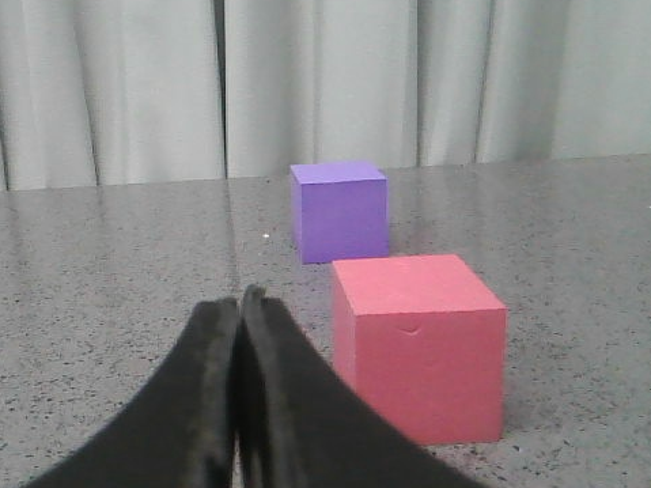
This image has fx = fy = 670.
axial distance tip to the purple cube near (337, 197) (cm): 33.5
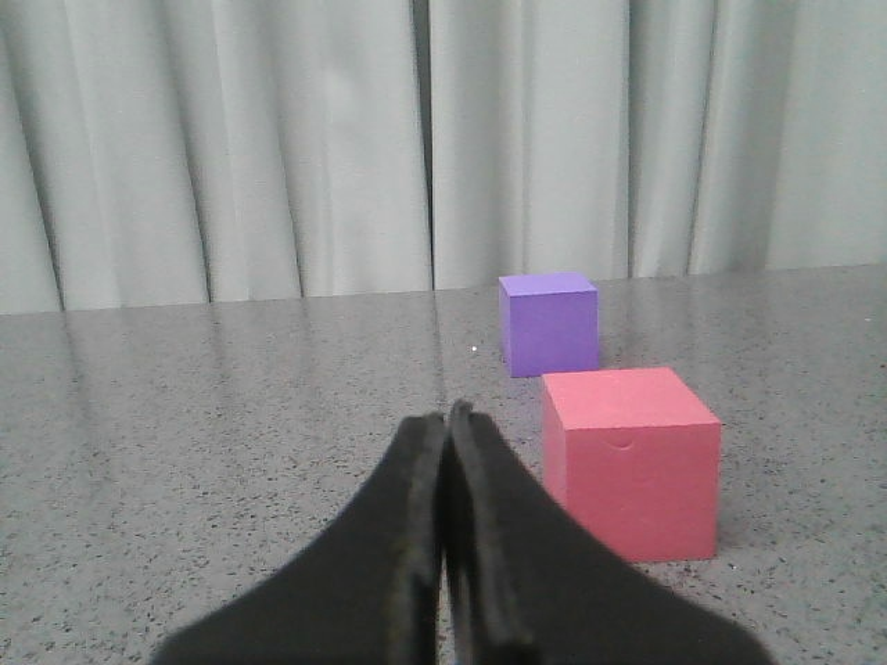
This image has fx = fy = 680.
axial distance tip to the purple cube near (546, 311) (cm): 33.5
